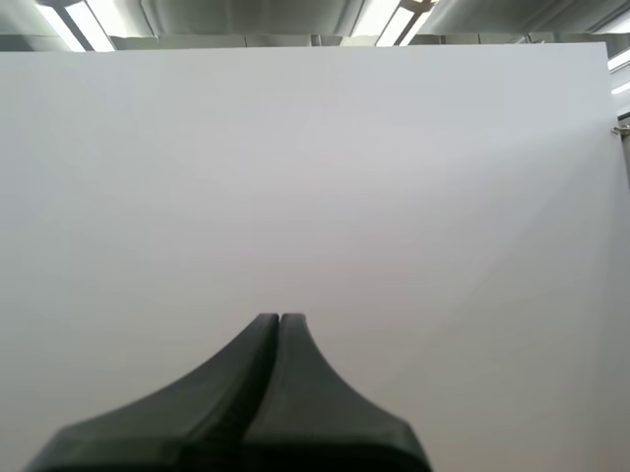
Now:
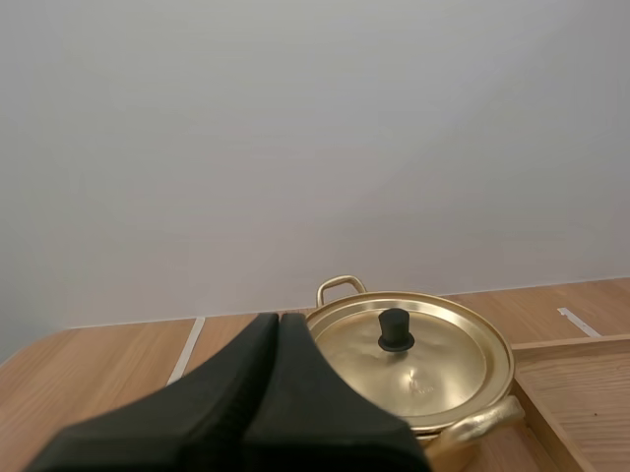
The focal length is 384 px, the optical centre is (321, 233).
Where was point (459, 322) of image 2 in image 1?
out of view
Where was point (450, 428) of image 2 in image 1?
out of view
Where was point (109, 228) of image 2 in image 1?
out of view
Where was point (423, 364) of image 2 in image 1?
out of view
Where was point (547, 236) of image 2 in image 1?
out of view
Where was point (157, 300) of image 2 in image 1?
out of view
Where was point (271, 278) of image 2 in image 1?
out of view
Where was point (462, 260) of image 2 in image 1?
out of view
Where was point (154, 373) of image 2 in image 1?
out of view
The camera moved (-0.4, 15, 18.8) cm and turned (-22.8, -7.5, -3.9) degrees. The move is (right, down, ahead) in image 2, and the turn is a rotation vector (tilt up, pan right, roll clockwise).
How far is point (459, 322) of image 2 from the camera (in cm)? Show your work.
Match in image 1: out of view, so can't triangulate
Depth by eye ≈ 32.9 cm
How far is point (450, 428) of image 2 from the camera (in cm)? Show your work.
Match in image 1: out of view, so can't triangulate
Depth by eye ≈ 21.0 cm
